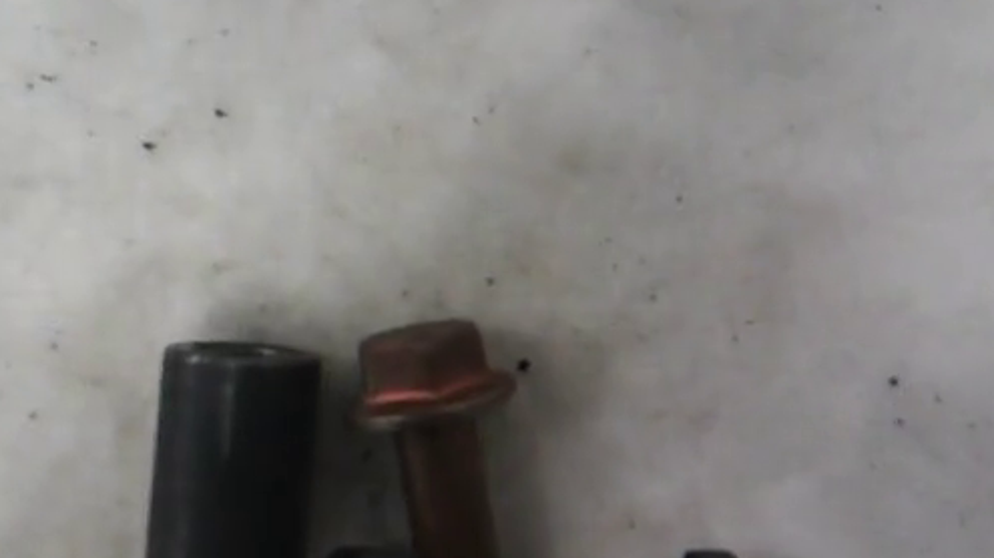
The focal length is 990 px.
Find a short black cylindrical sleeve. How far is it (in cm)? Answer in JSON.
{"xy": [233, 492], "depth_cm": 10.9}
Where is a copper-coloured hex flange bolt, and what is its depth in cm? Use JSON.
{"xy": [444, 500], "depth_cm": 11.3}
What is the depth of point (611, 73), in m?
0.12
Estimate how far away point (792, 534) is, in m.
0.12
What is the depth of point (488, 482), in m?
0.12
